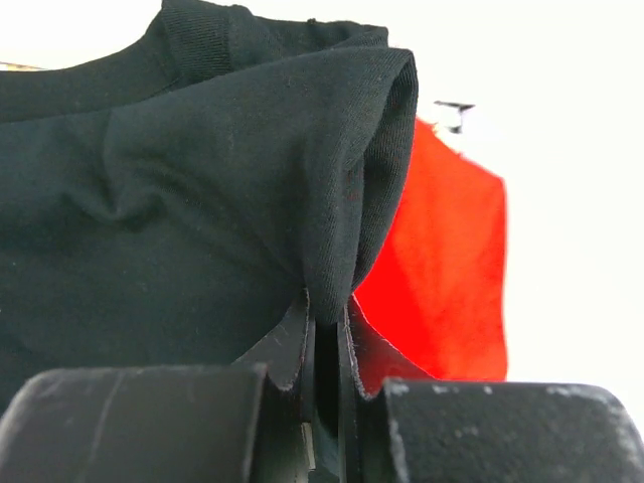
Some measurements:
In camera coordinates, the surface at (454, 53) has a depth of 16.2 inches.
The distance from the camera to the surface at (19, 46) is 8.2 inches.
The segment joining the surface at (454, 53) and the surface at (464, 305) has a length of 10.4 inches.
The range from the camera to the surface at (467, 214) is 13.9 inches.
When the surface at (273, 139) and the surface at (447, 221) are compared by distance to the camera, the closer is the surface at (273, 139).
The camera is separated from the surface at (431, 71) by 15.4 inches.
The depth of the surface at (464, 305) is 13.6 inches.
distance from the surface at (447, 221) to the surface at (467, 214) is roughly 1.2 inches
